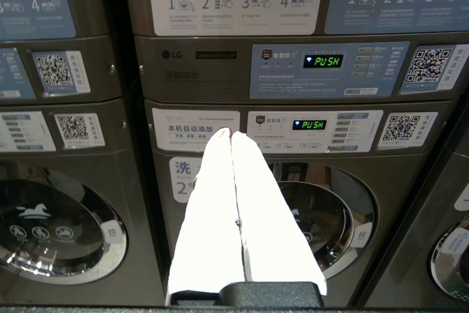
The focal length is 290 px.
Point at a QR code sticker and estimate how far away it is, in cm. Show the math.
Pixel: (431, 59)
Edge pixels: (428, 49), (428, 82)
Span in pixels = 82 − 49 = 33 px
Physical span ≈ 6.4 cm
Depth = focal length × physical span / span in pixels = 290 × 6.4 / 33 = 56.2 cm
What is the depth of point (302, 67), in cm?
53.7
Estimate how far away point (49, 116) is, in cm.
63.8
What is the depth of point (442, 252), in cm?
80.8
